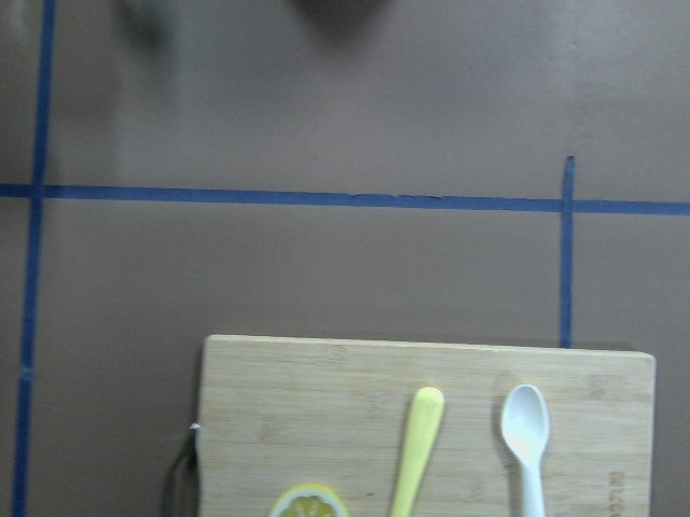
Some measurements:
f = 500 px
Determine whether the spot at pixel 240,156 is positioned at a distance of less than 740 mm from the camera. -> yes
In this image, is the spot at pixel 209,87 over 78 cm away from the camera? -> no
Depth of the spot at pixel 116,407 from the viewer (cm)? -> Around 36.6 cm.
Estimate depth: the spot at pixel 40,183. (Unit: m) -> Roughly 0.370 m.
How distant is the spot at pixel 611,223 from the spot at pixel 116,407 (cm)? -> It's about 39.9 cm.
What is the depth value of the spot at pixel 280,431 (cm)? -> Close to 35.7 cm.
